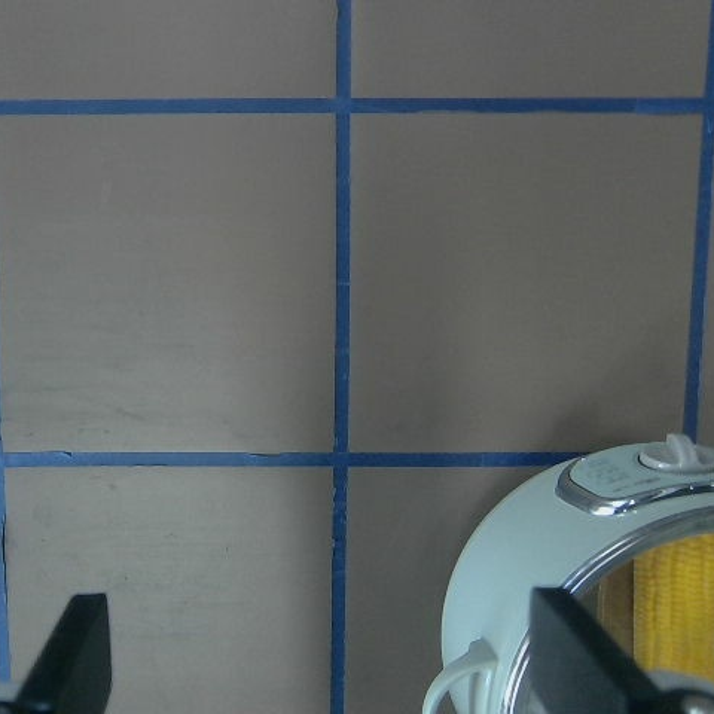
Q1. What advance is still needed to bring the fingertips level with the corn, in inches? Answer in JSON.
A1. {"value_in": 8.6}

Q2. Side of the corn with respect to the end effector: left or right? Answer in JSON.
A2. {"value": "right"}

